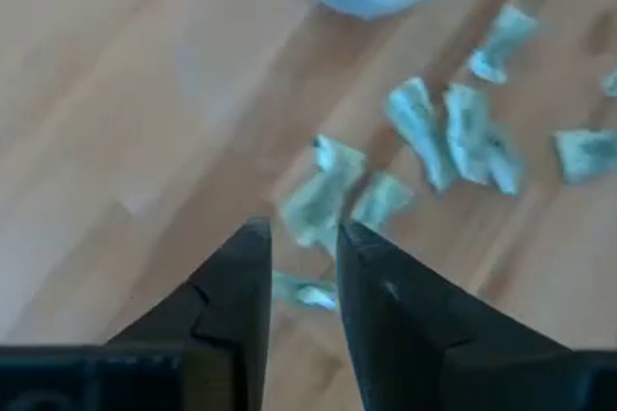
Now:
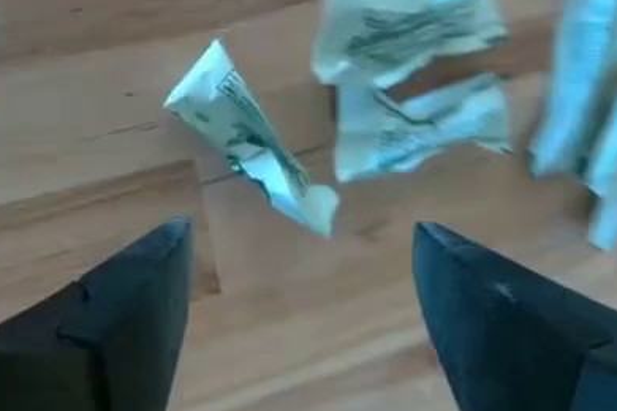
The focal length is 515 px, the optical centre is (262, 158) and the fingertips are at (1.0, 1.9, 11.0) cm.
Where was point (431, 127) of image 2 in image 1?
[368, 220]
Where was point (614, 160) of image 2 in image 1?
[464, 159]
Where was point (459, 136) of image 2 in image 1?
[384, 212]
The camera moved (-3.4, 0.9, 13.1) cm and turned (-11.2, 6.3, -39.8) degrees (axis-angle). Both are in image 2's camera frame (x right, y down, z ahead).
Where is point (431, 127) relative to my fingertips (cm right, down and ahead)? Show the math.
Match in image 1: (368, 220)
Lens distortion: small
With the camera's turn undone = (368, 220) rotated by (11.2, -6.3, 39.8) degrees = (284, 160)
Shift in x = 284 - 431 = -147 px
Pixels from centre = 284 - 262 = 22 px
Depth = (focal length · move right - pixels from centre · move ahead) / shift = (515 · (-3.4) - 22 · 13.1) / (-147) = (-1751 - 288.2) / (-147) = -2039.2 / (-147) = 13.9 cm
Right of the camera = (x - centre x) · depth / focal length = (431 - 262) · 13.9 / 515 = 4.6 cm
Down from the camera = (y - centre y) · depth / focal length = (127 - 158) · 13.9 / 515 = -0.8 cm
Offset = (right, down, depth) - fingertips = (4.6, -0.8, 13.9) - (1.0, 1.9, 11.0) = (3.6, -2.7, 2.9) cm
If I closed now, would that point be between the fingertips? no
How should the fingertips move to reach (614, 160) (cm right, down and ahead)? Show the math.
Match in image 1: (464, 159)
Lens distortion: small
With the camera's turn undone = (464, 159) rotated by (11.2, -6.3, 39.8) degrees = (392, 173)
Shift in x = 392 - 614 = -222 px
Pixels from centre = 392 - 262 = 130 px
Depth = (focal length · move right - pixels from centre · move ahead) / shift = (515 · (-3.4) - 130 · 13.1) / (-222) = (-1751 - 1703) / (-222) = -3454 / (-222) = 15.6 cm
Right of the camera = (x - centre x) · depth / focal length = (614 - 262) · 15.6 / 515 = 10.7 cm
Down from the camera = (y - centre y) · depth / focal length = (160 - 158) · 15.6 / 515 = 0.1 cm
Offset = (right, down, depth) - fingertips = (10.7, 0.1, 15.6) - (1.0, 1.9, 11.0) = (9.7, -1.8, 4.6) cm
If I closed now, would that point be between the fingertips? no
